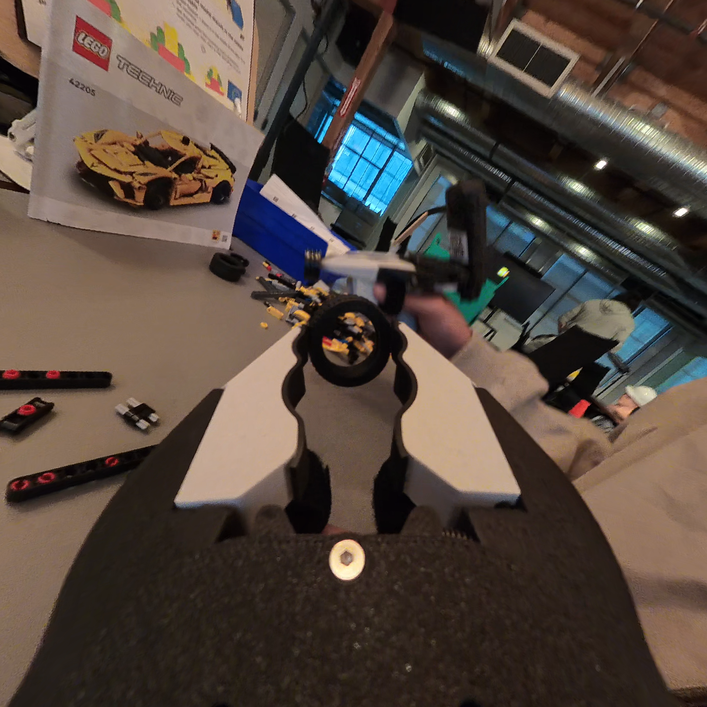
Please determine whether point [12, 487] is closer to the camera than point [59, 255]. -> Yes
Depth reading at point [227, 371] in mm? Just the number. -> 274
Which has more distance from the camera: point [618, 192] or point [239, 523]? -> point [618, 192]
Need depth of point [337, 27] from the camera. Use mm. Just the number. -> 4365
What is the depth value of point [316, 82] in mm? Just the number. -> 4814
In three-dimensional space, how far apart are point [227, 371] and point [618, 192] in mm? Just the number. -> 5653
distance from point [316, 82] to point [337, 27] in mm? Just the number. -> 699
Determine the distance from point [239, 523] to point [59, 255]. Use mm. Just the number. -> 346
